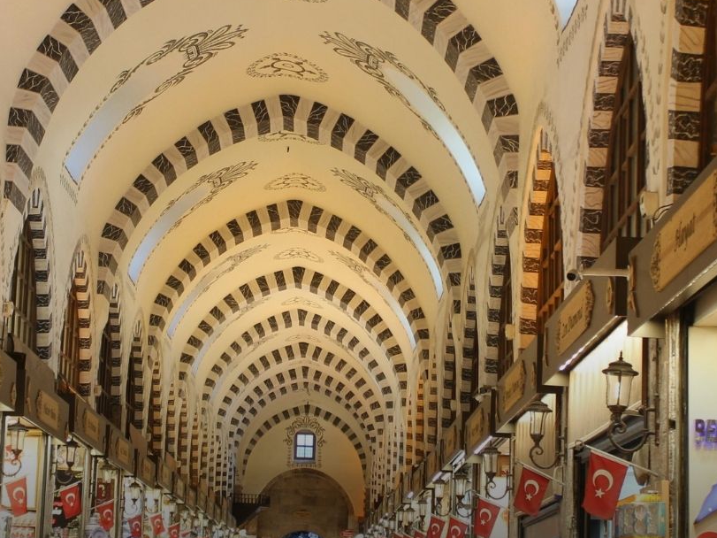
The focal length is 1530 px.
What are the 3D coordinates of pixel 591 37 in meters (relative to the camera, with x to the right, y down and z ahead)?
(1.47, -1.46, 9.70)

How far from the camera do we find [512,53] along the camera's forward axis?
12434mm

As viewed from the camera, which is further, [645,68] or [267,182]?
[267,182]

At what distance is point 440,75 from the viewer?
14.2m

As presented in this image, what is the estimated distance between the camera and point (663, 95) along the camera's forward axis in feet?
25.7

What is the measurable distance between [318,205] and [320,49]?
636 centimetres

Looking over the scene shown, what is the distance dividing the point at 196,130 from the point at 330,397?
28.0 m

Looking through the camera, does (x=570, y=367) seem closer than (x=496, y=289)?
Yes

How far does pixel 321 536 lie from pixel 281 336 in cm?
1656

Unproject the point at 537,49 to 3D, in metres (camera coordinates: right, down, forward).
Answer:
(1.36, -1.67, 11.66)

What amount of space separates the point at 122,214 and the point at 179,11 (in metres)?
3.98

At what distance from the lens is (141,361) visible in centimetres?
2182

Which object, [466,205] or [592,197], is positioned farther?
[466,205]

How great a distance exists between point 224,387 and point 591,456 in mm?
27396

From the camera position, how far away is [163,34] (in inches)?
565

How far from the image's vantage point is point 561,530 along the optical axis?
1063 cm

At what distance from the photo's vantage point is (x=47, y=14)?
1233 cm

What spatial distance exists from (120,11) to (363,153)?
5.48 m

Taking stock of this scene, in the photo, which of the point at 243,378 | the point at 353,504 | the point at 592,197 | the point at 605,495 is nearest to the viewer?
the point at 605,495

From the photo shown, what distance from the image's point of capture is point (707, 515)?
23.7 feet

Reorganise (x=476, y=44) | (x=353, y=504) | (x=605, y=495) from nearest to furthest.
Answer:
(x=605, y=495) → (x=476, y=44) → (x=353, y=504)

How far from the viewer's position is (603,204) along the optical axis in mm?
10031

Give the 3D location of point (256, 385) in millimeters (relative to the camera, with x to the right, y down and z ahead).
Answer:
(-2555, 2918, 38378)
